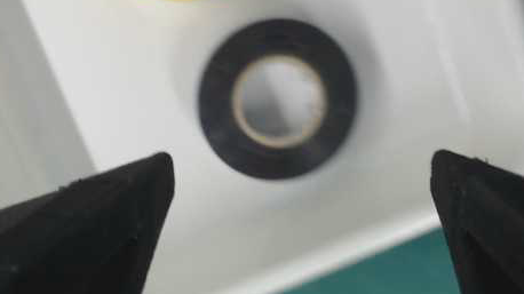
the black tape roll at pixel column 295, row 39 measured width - 64 millimeters
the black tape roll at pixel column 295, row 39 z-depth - 295 millimeters
